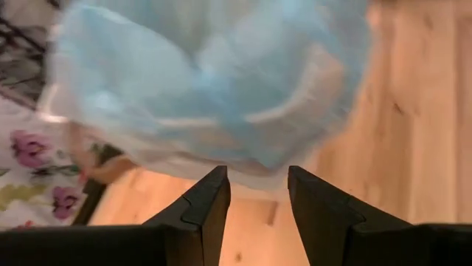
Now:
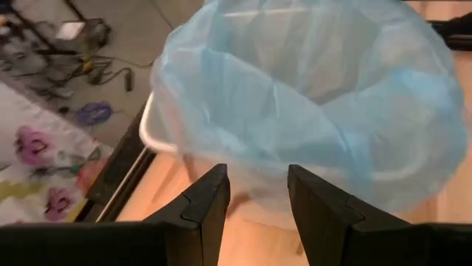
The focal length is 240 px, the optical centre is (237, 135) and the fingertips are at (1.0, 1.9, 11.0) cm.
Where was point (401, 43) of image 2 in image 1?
out of view
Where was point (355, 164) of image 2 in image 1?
[226, 110]
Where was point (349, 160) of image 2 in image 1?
[219, 107]
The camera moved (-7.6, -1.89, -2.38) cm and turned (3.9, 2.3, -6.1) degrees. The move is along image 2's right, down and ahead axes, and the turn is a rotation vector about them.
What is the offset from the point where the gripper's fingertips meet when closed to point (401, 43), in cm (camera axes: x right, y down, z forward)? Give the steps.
Same point in image 1: out of view, so can't triangulate
Estimated depth ≈ 20.0 cm
Right of the camera ≈ 13.9 cm
Down from the camera ≈ -7.8 cm
Offset = (right, down, depth) − fingertips = (13.9, -7.8, 20.0) − (1.0, 1.9, 11.0) = (12.9, -9.7, 9.0) cm
Would closing now pinch that exact spot? no
